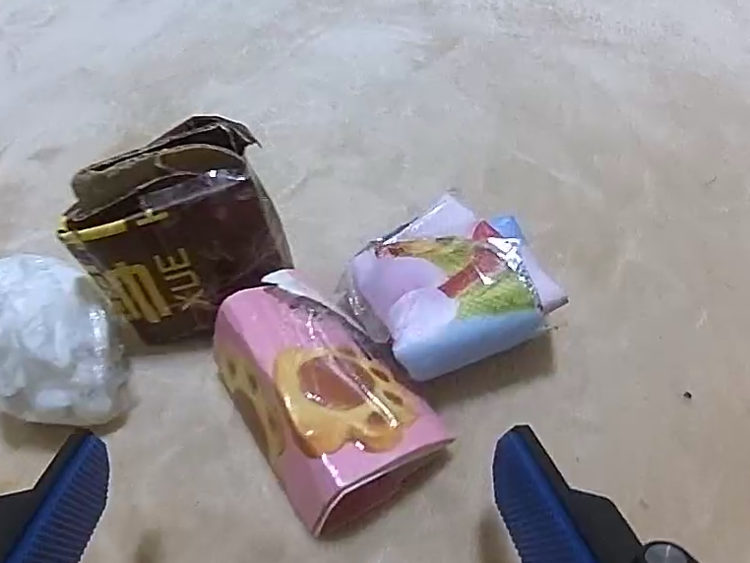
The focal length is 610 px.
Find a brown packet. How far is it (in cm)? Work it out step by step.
Position in the image: (181, 240)
Edges: (92, 278), (269, 194)
Size in pixels = sqrt((269 - 92)^2 + (278 - 194)^2) = 196 px
Actual size ≈ 5.5 cm
Distance from the camera = focal length * actual size / size in pixels = 610 * 5.5 / 196 = 17.1 cm
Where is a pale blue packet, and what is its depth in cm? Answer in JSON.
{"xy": [457, 284], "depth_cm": 14.6}
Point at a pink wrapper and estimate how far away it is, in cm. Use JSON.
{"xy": [329, 409], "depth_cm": 13.6}
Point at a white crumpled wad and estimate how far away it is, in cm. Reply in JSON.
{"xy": [43, 339], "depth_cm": 15.3}
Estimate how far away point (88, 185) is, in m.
0.155
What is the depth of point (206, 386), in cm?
17.1
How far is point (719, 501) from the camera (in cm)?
12.0
